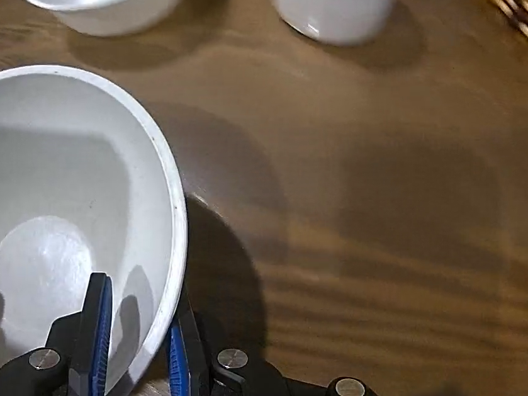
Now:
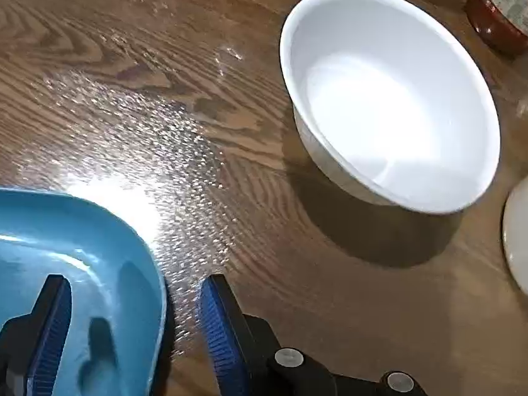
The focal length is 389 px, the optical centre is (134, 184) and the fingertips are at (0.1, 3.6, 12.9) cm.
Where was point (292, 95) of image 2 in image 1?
[41, 5]
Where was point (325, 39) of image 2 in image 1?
out of view
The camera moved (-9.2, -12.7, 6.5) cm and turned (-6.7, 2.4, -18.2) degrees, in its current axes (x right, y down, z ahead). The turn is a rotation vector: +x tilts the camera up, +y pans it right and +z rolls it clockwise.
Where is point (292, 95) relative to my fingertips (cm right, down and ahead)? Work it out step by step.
In image 1: (41, 5)
Lens distortion: too large to triangulate
Depth by eye ≈ 13.4 cm
Right of the camera ≈ 5.9 cm
Down from the camera ≈ -3.3 cm
From the fingertips = (right, down, depth) − fingertips = (5.9, -3.3, 13.4) − (0.1, 3.6, 12.9) = (5.8, -6.9, 0.5) cm
Between the fingers? no
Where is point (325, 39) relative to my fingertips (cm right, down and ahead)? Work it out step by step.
In image 1: out of view, so can't triangulate
Depth by eye ≈ 16.8 cm
Right of the camera ≈ 9.6 cm
Down from the camera ≈ -7.2 cm
From the fingertips = (right, down, depth) − fingertips = (9.6, -7.2, 16.8) − (0.1, 3.6, 12.9) = (9.5, -10.8, 3.9) cm
Between the fingers? no
